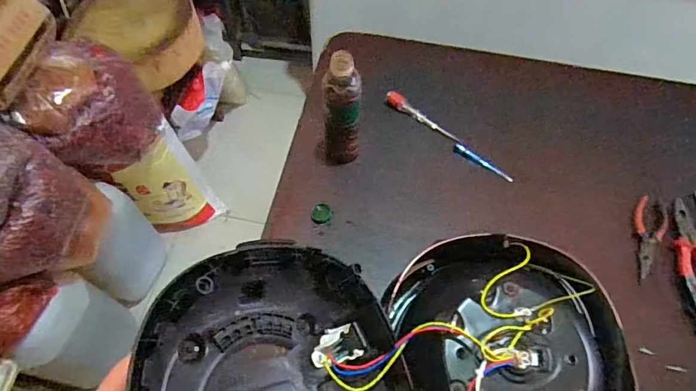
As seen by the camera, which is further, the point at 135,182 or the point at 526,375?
the point at 135,182

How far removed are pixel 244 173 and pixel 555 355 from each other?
1466mm

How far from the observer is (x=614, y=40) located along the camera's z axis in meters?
1.532

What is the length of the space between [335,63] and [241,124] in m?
1.206

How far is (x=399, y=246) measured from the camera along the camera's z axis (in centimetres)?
74.6

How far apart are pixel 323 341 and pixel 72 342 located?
0.865m

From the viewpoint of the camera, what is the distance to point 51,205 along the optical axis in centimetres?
92.5

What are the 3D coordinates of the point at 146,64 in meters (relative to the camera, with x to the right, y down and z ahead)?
(-0.584, -0.379, 1.317)

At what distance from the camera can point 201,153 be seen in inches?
70.13

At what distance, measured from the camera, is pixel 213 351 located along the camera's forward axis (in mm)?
394

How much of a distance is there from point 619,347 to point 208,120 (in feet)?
5.139

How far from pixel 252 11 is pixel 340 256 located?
1534mm

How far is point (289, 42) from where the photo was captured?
2013 mm

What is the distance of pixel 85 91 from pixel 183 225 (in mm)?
593

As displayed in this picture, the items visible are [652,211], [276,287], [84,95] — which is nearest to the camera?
[276,287]

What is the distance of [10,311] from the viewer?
2.988 ft

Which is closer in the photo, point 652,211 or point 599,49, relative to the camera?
point 652,211

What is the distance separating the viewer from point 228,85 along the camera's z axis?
1645 millimetres

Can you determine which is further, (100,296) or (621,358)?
(100,296)

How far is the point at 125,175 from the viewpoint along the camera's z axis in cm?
124.4

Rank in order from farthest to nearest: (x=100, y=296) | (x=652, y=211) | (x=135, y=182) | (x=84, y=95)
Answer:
(x=135, y=182)
(x=100, y=296)
(x=84, y=95)
(x=652, y=211)

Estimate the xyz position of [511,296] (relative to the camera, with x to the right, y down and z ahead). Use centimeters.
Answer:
(17.3, 10.6, 47.9)

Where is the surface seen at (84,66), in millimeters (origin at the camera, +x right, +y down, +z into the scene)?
(-610, -299, 1048)
